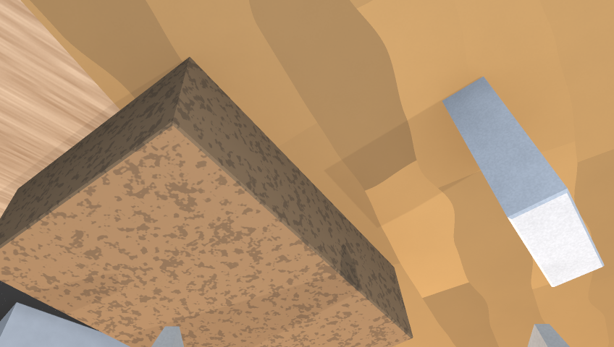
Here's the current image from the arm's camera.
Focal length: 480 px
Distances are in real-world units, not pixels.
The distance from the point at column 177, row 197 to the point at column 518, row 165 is 4.6 inches.
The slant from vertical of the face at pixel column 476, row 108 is 0 deg.
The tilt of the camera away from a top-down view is 40 deg.
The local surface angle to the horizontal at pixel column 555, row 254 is 0 deg.
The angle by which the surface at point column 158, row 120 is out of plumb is 0 deg.
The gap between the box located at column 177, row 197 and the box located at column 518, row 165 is 2.7 inches.
